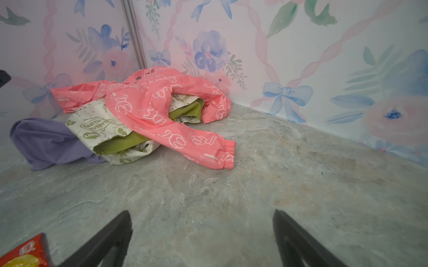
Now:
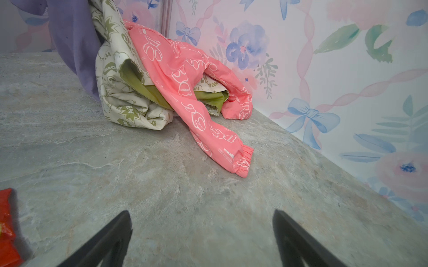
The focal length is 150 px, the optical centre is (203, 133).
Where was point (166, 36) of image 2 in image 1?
[145, 66]
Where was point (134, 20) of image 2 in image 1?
[113, 64]
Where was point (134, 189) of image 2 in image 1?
[127, 210]
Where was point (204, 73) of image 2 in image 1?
[174, 93]
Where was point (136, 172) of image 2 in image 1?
[128, 196]
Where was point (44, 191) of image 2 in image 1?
[63, 228]
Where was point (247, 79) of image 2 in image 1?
[220, 80]
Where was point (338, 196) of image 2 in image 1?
[323, 164]
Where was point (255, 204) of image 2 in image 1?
[233, 195]
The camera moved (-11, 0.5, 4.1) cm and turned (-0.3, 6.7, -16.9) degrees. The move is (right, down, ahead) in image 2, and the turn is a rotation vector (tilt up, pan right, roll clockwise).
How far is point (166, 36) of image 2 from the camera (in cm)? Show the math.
Same point in image 1: (145, 66)
Lens distortion: small, but non-square pixels can throw off triangulation
Estimated depth ~ 71.2 cm
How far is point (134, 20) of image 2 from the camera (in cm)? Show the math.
Same point in image 1: (113, 64)
Lens distortion: small, but non-square pixels can throw off triangulation
Estimated depth ~ 59.9 cm
